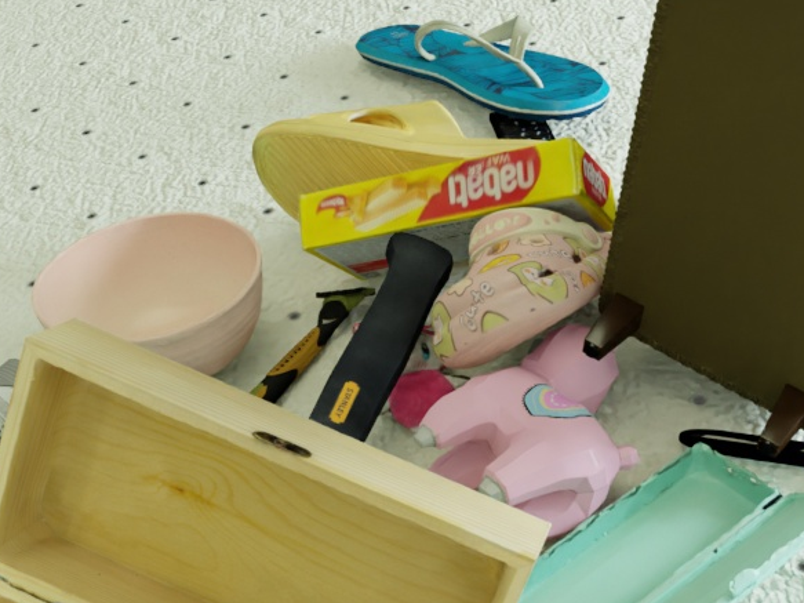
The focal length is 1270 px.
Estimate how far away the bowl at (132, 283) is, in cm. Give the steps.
Edge pixels: (31, 294), (261, 294)
Actual span parallel to the image plane ≈ 15.6 cm
Span in the image = 261 − 31 = 230 px
Distance = focal length × actual span / span in the image = 1270 × 15.6 / 230 = 86.1 cm
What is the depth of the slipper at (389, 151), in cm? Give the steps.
Edge pixels: (287, 214), (524, 140)
Actual span parallel to the image plane ≈ 18.5 cm
Span in the image = √((524 − 287)² + (214 − 140)²) = 248 px
Distance = focal length × actual span / span in the image = 1270 × 18.5 / 248 = 94.7 cm
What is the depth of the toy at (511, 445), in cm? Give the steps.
Edge pixels: (431, 470), (618, 366)
Actual span parallel to the image plane ≈ 12.6 cm
Span in the image = √((618 − 431)² + (470 − 366)²) = 214 px
Distance = focal length × actual span / span in the image = 1270 × 12.6 / 214 = 74.8 cm
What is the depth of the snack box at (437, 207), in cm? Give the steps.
Edge pixels: (301, 243), (610, 177)
Actual span parallel to the image plane ≈ 21.5 cm
Span in the image = √((610 − 301)² + (243 − 177)²) = 316 px
Distance = focal length × actual span / span in the image = 1270 × 21.5 / 316 = 86.4 cm
